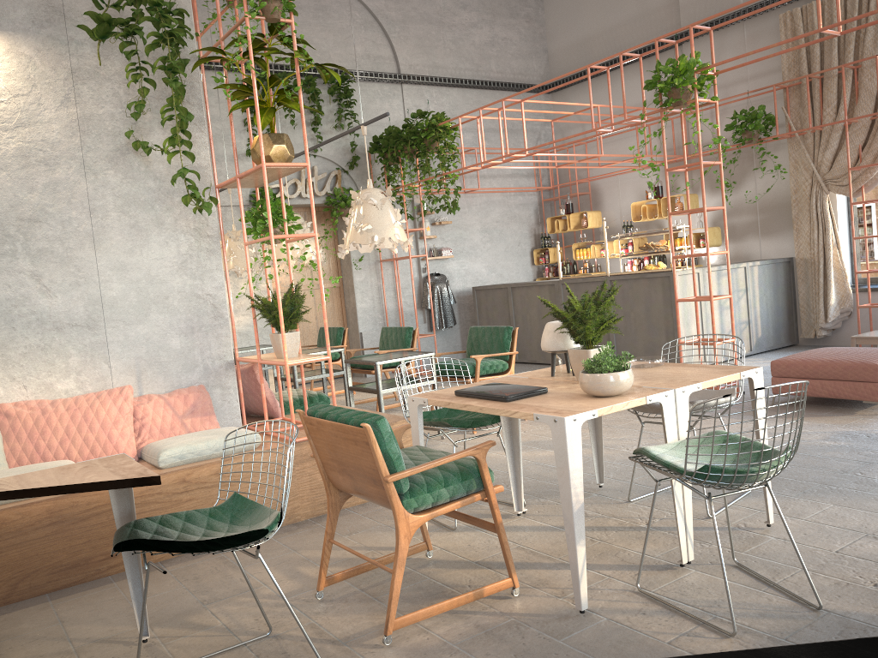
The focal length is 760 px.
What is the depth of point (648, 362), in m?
4.244
